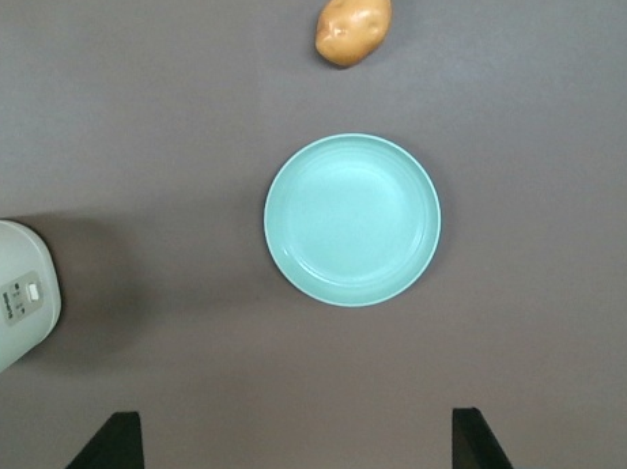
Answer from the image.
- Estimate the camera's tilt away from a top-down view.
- About 13°.
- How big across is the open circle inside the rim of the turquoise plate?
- About 18.2 centimetres.
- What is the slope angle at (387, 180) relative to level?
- About 6°.
